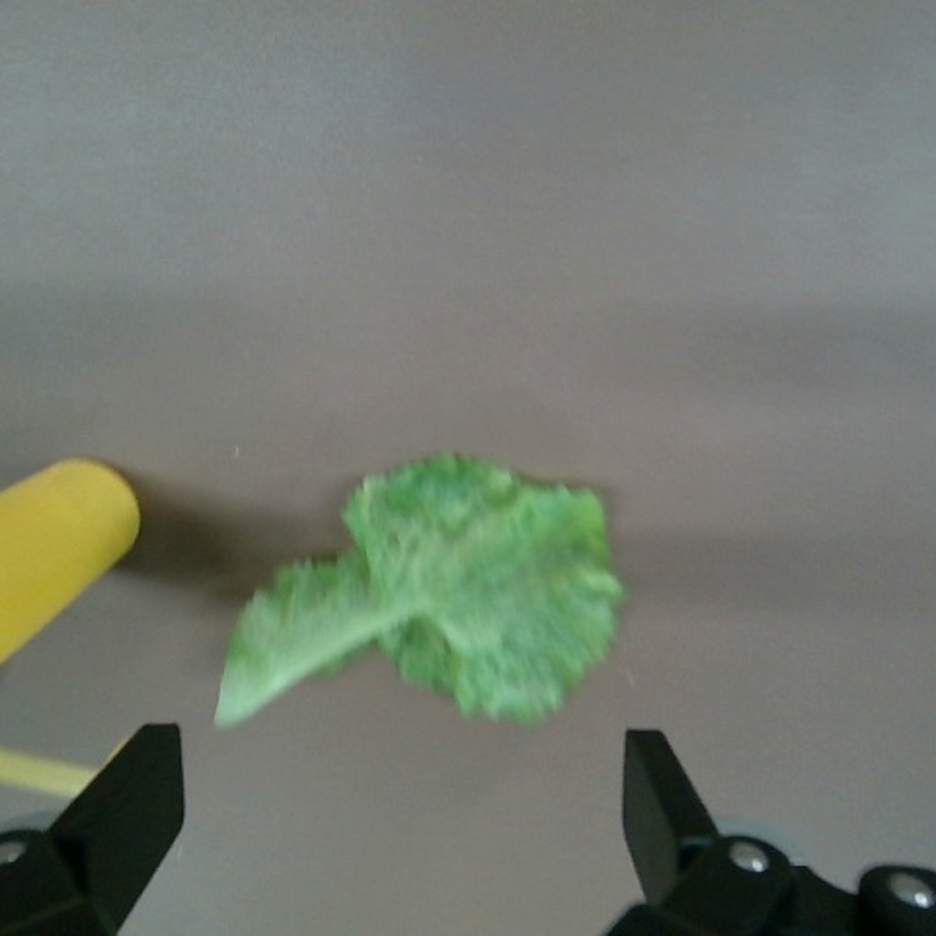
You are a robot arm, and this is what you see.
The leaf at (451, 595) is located 5.5 in from the end effector's fingertips.
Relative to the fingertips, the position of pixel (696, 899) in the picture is lower.
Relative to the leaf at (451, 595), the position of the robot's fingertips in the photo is lower.
